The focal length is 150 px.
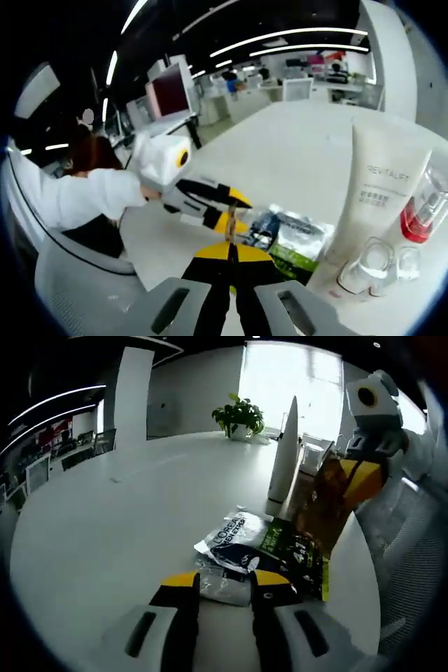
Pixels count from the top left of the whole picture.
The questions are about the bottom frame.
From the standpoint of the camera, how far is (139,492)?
26.5 cm

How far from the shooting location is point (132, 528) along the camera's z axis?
7.05 inches

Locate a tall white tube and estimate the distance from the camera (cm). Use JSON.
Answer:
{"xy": [283, 458], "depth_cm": 17.5}

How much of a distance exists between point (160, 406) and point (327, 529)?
3734 mm

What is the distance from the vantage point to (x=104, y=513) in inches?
7.72

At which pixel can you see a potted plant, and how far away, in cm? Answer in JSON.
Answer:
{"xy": [238, 416], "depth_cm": 87.8}

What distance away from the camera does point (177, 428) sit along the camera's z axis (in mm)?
2728

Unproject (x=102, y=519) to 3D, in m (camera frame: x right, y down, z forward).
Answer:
(-0.208, 0.025, 0.183)

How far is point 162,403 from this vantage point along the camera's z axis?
255.3 centimetres

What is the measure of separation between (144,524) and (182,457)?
36.5cm

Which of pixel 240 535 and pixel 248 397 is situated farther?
pixel 248 397

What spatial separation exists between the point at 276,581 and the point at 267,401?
2650mm

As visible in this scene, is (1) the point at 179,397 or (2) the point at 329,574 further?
(1) the point at 179,397

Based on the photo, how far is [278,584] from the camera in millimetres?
77

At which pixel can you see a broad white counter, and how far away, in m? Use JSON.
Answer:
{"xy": [104, 525], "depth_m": 0.172}

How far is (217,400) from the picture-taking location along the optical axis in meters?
2.19

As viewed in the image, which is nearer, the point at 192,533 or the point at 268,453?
the point at 192,533

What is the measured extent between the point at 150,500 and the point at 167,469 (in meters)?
0.17

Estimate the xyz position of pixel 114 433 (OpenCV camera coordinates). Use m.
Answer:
(-1.442, -0.908, 1.332)

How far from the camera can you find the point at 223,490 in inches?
11.40
